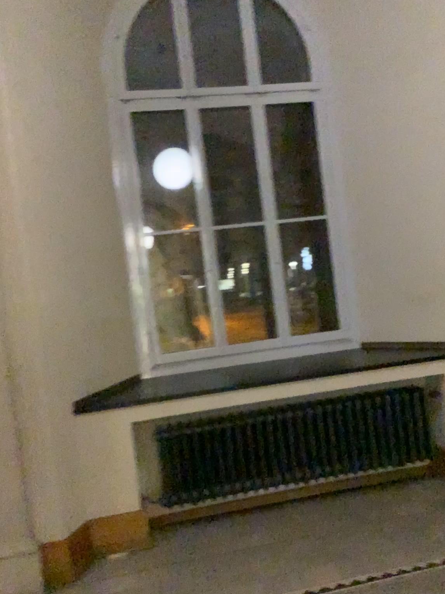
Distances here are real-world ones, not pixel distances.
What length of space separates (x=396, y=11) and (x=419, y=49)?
378 mm

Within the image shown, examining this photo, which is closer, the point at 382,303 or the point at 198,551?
the point at 198,551

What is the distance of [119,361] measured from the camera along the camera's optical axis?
4.63 m

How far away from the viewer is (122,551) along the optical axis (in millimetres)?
3751

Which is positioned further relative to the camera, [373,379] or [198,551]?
[373,379]

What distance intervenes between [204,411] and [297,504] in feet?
3.15

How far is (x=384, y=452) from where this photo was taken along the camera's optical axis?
14.0 ft

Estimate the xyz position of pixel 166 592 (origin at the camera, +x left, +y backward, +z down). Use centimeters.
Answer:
(28, -316, 149)

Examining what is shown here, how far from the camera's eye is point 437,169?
4.45m

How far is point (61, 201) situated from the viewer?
3.98 meters

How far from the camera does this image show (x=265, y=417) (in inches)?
160

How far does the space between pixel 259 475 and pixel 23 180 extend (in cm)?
235

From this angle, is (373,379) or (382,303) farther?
(382,303)

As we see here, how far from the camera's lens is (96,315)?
4311mm

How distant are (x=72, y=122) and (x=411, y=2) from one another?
2565 millimetres

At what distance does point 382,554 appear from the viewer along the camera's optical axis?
10.7 feet

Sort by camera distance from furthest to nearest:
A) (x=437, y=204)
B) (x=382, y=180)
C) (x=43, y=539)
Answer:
(x=382, y=180) → (x=437, y=204) → (x=43, y=539)

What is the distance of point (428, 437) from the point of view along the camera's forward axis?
4.32 metres

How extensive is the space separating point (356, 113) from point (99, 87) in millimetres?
2012

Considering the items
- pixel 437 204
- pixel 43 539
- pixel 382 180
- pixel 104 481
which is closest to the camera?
pixel 43 539

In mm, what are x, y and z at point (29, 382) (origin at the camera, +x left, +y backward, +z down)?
(1064, -3462, 469)

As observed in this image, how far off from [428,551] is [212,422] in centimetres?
147

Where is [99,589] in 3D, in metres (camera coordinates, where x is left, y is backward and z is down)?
(0.65, -3.29, 1.54)
